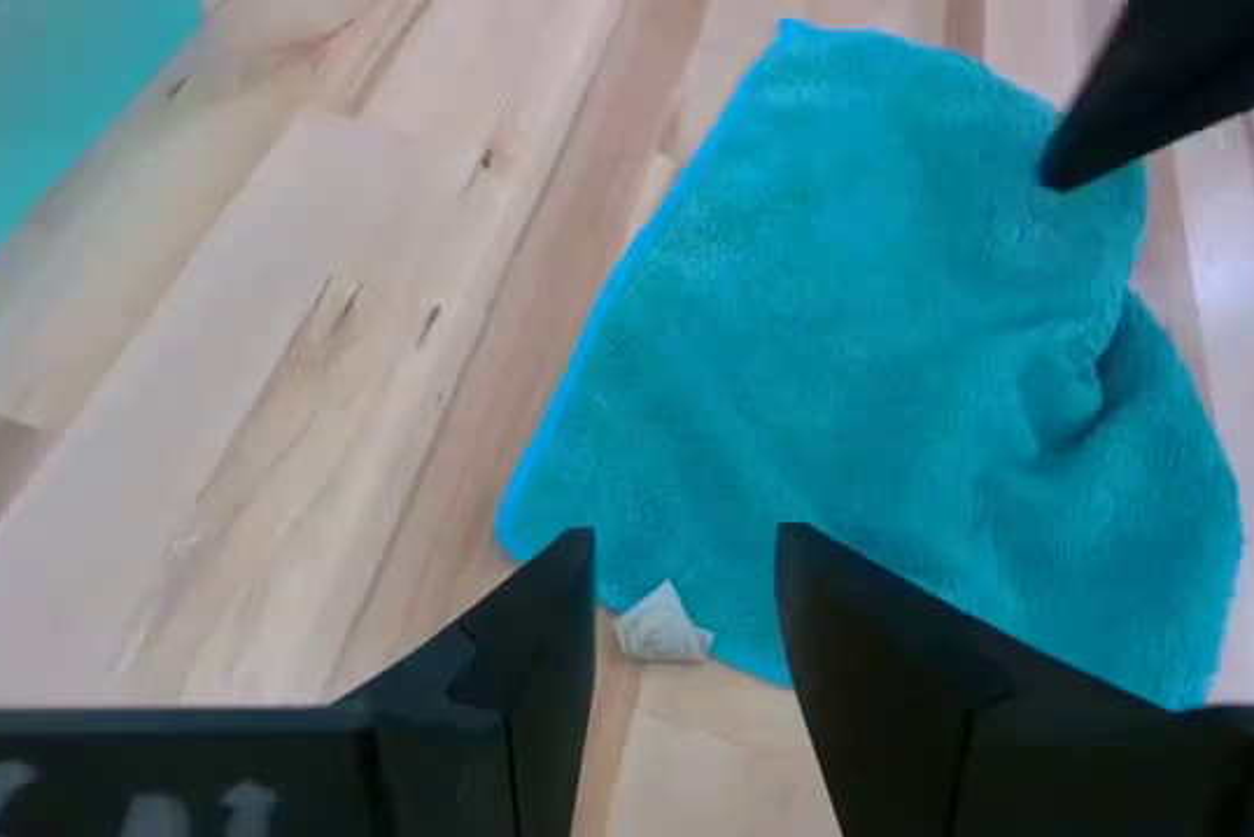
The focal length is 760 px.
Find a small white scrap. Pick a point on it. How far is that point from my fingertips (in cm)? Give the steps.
Where the fingertips would meet: pixel (682, 559), depth ≈ 11.0 cm
Small white scrap: pixel (663, 623), depth ≈ 20.7 cm
Ahead = object depth - fingertip depth = 20.7 - 11.0 = 9.7 cm
Right of the fingertips ≈ 0.4 cm
Down from the fingertips ≈ 3.5 cm
Straight-line distance = √(ahead² + right² + down²) = √(9.7² + 0.4² + 3.5²) = 10.3 cm
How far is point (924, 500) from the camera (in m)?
0.230
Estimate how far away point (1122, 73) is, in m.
0.194
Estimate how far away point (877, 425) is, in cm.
24.1
